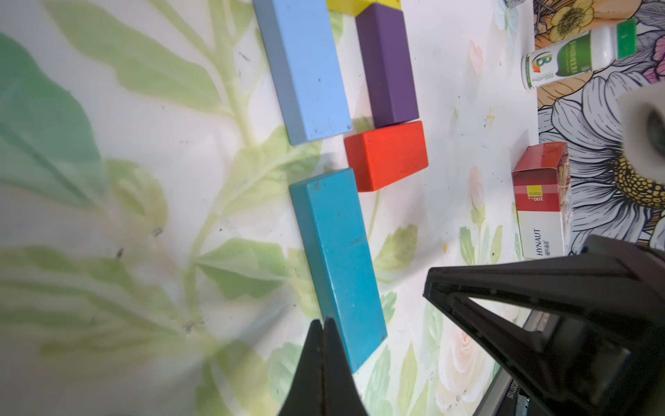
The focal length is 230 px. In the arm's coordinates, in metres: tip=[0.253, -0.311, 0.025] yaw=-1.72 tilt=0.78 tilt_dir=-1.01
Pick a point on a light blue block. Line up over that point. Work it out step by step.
Light blue block: pixel (294, 22)
Where the gripper would land: (299, 314)
Gap right in the image ≈ -0.010 m
Gap up in the image ≈ 0.120 m
Image right, in the arm's axes = (cos(yaw), sin(yaw)) = (cos(-1.72), sin(-1.72)) = (-0.149, -0.989)
Image up, in the arm's axes = (-sin(yaw), cos(yaw)) = (0.989, -0.149)
Move = gap right × image right + gap up × image up = -0.010 × (-0.149, -0.989) + 0.120 × (0.989, -0.149) = (0.120, -0.008) m
New position = tip + move = (0.253, -0.311) + (0.120, -0.008) = (0.373, -0.319) m
Length of the move = √(0.120² + (-0.008)²) = 0.120 m
Lined up before moving (within 0.02 m)? 0.120 ≥ 0.02, so no
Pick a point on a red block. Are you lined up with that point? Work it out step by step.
Red block: pixel (386, 153)
Where the gripper would land: (299, 314)
Gap right in the image ≈ 0.048 m
Gap up in the image ≈ 0.076 m
Image right, in the arm's axes = (cos(yaw), sin(yaw)) = (cos(-1.72), sin(-1.72)) = (-0.149, -0.989)
Image up, in the arm's axes = (-sin(yaw), cos(yaw)) = (0.989, -0.149)
Move = gap right × image right + gap up × image up = 0.048 × (-0.149, -0.989) + 0.076 × (0.989, -0.149) = (0.068, -0.059) m
New position = tip + move = (0.253, -0.311) + (0.068, -0.059) = (0.321, -0.370) m
Length of the move = √(0.068² + (-0.059)²) = 0.090 m
Lined up (within 0.02 m)? 0.090 ≥ 0.02, so no
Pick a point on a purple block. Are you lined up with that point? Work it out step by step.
Purple block: pixel (379, 22)
Where the gripper would land: (299, 314)
Gap right in the image ≈ 0.043 m
Gap up in the image ≈ 0.143 m
Image right, in the arm's axes = (cos(yaw), sin(yaw)) = (cos(-1.72), sin(-1.72)) = (-0.149, -0.989)
Image up, in the arm's axes = (-sin(yaw), cos(yaw)) = (0.989, -0.149)
Move = gap right × image right + gap up × image up = 0.043 × (-0.149, -0.989) + 0.143 × (0.989, -0.149) = (0.135, -0.064) m
New position = tip + move = (0.253, -0.311) + (0.135, -0.064) = (0.388, -0.375) m
Length of the move = √(0.135² + (-0.064)²) = 0.149 m
Lined up (within 0.02 m)? 0.149 ≥ 0.02, so no
